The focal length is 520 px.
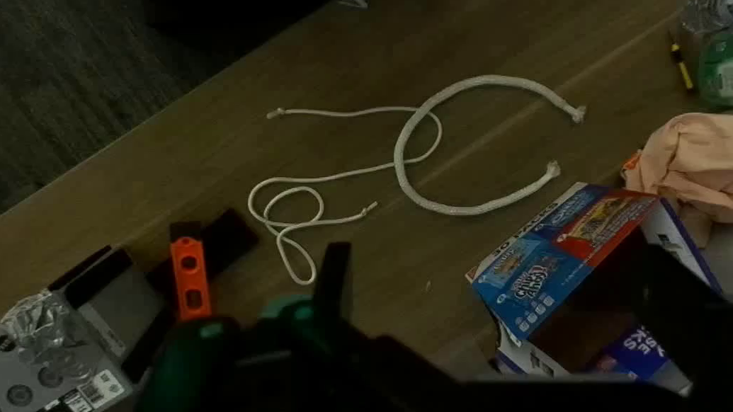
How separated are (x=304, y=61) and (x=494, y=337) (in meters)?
0.529

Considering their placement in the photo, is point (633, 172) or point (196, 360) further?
point (633, 172)

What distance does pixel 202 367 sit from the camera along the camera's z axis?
0.323 ft

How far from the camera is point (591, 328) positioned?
815 mm

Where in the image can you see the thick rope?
[399,152]

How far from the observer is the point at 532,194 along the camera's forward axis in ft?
2.648

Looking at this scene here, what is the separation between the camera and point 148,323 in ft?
2.302

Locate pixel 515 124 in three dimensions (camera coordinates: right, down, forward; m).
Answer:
(0.230, -0.125, 0.784)

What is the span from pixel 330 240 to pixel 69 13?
102.4cm

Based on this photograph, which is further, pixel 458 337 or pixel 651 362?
pixel 458 337

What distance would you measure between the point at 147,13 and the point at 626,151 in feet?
3.746

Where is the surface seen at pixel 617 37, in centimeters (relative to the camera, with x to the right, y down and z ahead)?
(38.9, -26.1, 77.6)

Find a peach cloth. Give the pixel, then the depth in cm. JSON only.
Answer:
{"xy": [709, 158], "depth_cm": 72.2}

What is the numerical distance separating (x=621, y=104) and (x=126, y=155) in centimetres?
74.4

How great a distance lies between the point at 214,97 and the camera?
737 millimetres

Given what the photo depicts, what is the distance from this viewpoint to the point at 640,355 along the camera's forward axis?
0.668 metres

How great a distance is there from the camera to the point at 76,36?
1341 mm

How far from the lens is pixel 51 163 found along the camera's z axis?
1386 millimetres

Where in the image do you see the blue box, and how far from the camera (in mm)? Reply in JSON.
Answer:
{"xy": [542, 265], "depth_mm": 683}

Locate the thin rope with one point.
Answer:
(337, 177)

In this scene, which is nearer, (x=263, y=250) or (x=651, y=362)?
(x=651, y=362)
